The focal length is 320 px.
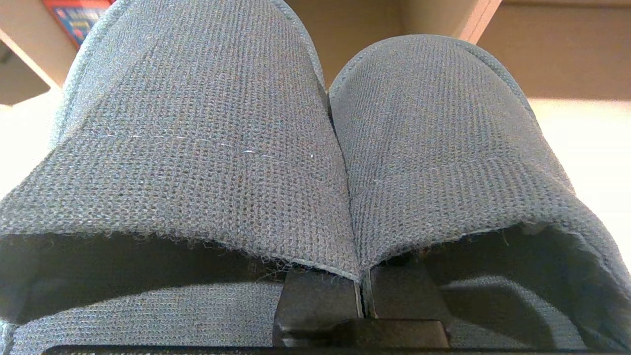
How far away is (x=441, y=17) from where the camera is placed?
1.926 ft

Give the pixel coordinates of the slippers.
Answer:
(315, 148)

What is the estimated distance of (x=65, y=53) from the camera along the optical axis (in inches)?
25.81

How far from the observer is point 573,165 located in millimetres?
732

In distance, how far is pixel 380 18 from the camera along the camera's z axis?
2.542 ft

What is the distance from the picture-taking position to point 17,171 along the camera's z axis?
73.6 cm
